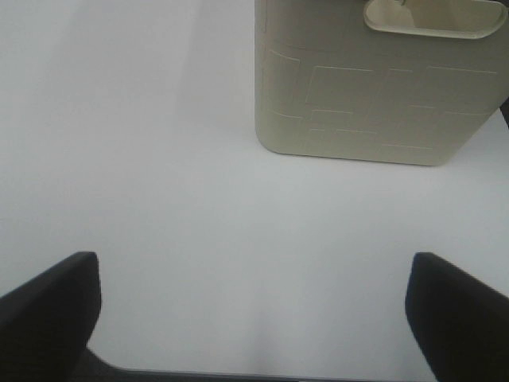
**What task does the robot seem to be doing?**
Possibly approaching a beige container

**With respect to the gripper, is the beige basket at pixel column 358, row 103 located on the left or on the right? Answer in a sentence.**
Relative to my fingers, the beige basket at pixel column 358, row 103 is on my right.

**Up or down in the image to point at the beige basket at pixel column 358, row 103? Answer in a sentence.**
The gripper, to aim squarely at the beige basket at pixel column 358, row 103, must move in the image up.

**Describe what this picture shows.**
A beige container with thin lines on its side and an opening near the top stands on a plain pale surface, with dark gripper fingers at the lower left and right.

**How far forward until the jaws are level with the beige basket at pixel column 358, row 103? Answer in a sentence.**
The forward distance from the fingertips along the approach axis to the beige basket at pixel column 358, row 103 is 22.9 cm.

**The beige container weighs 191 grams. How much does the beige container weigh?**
The beige container weighs 191 grams.

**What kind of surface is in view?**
It is a smooth, plain white or light grey surface, like a tabletop.

